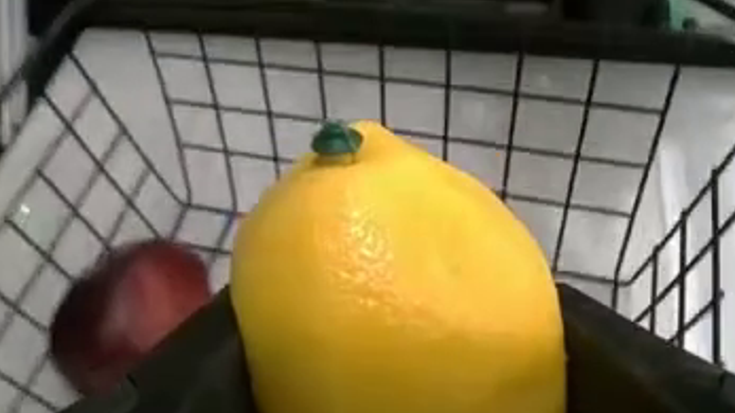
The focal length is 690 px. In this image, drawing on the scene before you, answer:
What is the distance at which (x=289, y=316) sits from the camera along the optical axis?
8.0 centimetres

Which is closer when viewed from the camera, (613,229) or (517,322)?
(517,322)

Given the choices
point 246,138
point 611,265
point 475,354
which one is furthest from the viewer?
point 246,138

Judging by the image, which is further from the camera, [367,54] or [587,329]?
[367,54]

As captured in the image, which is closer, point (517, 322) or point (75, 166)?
point (517, 322)

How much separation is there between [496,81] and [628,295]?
144 millimetres

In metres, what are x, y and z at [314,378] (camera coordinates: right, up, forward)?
(-0.006, -0.020, 0.079)

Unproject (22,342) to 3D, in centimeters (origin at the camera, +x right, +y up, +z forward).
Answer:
(-17.3, -6.8, 33.3)

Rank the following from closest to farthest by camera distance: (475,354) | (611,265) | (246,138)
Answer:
1. (475,354)
2. (611,265)
3. (246,138)

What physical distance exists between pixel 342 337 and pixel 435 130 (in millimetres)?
310

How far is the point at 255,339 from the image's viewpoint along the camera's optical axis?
8.3 cm

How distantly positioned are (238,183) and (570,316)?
11.78 inches

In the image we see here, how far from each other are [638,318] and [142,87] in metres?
0.313

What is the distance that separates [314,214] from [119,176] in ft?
1.091

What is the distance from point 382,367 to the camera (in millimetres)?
77

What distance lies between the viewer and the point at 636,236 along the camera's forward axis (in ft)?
1.084

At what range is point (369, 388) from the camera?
7.8cm

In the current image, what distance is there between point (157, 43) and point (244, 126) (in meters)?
0.102

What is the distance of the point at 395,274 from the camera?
7.8 cm

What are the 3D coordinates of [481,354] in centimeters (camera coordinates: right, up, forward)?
(1.3, -1.7, 7.9)

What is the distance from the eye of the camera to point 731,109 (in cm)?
36.8

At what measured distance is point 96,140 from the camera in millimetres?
403

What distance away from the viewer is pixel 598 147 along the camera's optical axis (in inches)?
14.24
